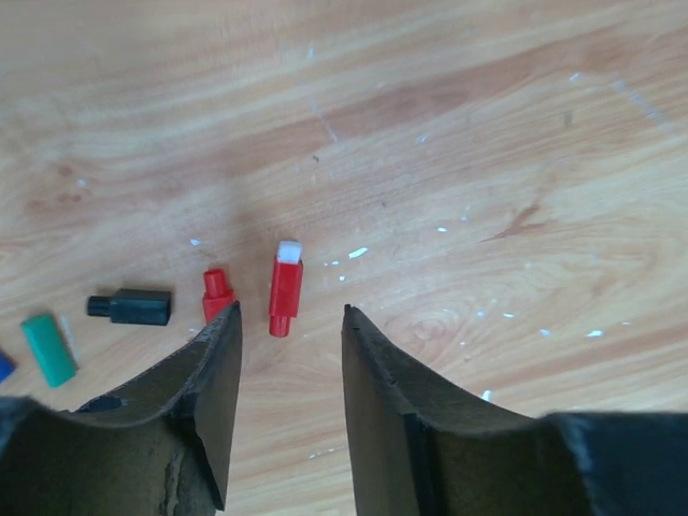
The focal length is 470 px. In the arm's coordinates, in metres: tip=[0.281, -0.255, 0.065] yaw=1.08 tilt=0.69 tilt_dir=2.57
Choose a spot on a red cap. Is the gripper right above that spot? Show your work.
Red cap: at (214, 278)
Spot straight below the gripper: (286, 283)
Error right in the picture ≈ -0.029 m
Error up in the picture ≈ 0.001 m
Picture right, in the arm's axes = (cos(yaw), sin(yaw)) = (cos(1.08), sin(1.08)) = (0.471, 0.882)
Picture up, in the arm's axes = (-sin(yaw), cos(yaw)) = (-0.882, 0.471)
Move = error right × picture right + error up × picture up = -0.029 × (0.471, 0.882) + 0.001 × (-0.882, 0.471) = (-0.015, -0.025) m
New position = tip + move = (0.281, -0.255) + (-0.015, -0.025) = (0.266, -0.280) m
Distance to move = √((-0.015)² + (-0.025)²) = 0.029 m
Lined up (within 0.02 m)? 0.029 ≥ 0.02, so no
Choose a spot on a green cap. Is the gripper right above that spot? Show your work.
Green cap: at (40, 328)
Spot straight below the gripper: (286, 283)
Error right in the picture ≈ -0.102 m
Error up in the picture ≈ -0.021 m
Picture right, in the arm's axes = (cos(yaw), sin(yaw)) = (cos(1.08), sin(1.08)) = (0.471, 0.882)
Picture up, in the arm's axes = (-sin(yaw), cos(yaw)) = (-0.882, 0.471)
Move = error right × picture right + error up × picture up = -0.102 × (0.471, 0.882) + (-0.021) × (-0.882, 0.471) = (-0.030, -0.100) m
New position = tip + move = (0.281, -0.255) + (-0.030, -0.100) = (0.251, -0.355) m
Distance to move = √((-0.030)² + (-0.100)²) = 0.104 m
Lined up (within 0.02 m)? 0.104 ≥ 0.02, so no
